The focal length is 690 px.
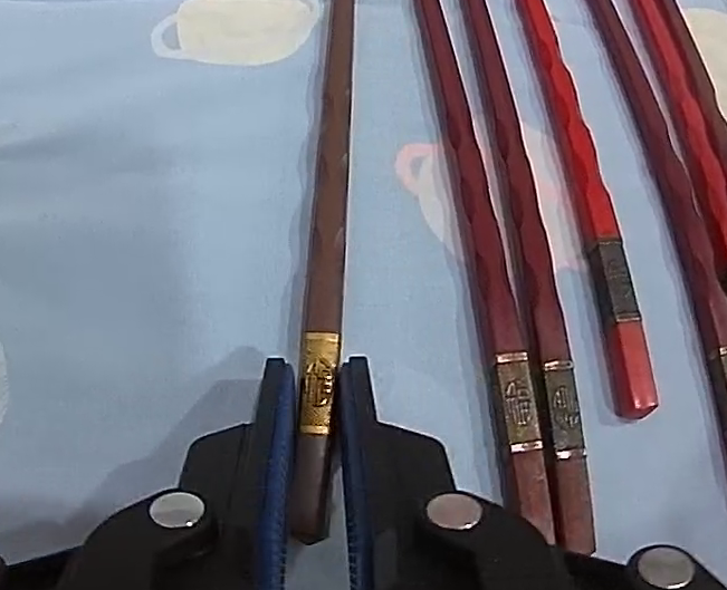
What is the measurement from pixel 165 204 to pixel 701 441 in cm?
12.9

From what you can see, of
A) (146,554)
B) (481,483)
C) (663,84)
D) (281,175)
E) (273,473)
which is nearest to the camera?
(146,554)

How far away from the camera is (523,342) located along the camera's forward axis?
0.452 feet

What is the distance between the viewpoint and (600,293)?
146mm

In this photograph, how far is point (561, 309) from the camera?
0.469ft

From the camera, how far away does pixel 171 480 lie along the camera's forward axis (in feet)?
0.41

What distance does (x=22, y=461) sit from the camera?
0.398ft

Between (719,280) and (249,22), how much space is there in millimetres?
136

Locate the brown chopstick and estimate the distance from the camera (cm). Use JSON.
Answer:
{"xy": [332, 167], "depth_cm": 15.2}

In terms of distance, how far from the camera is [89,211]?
14.2 cm

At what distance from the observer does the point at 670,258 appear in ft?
0.50

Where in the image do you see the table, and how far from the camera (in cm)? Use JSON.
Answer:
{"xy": [47, 100], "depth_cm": 15.1}

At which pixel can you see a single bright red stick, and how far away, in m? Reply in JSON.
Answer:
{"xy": [570, 126], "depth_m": 0.160}

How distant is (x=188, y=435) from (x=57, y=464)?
0.03m

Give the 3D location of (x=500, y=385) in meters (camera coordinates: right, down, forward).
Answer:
(0.027, 0.018, 0.134)

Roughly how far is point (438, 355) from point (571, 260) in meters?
0.04

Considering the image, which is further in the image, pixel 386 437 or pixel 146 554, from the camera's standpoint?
pixel 386 437

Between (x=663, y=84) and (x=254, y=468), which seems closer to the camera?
(x=254, y=468)

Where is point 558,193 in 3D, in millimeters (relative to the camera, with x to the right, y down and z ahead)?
(46, -23, 156)

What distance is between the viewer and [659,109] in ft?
0.55
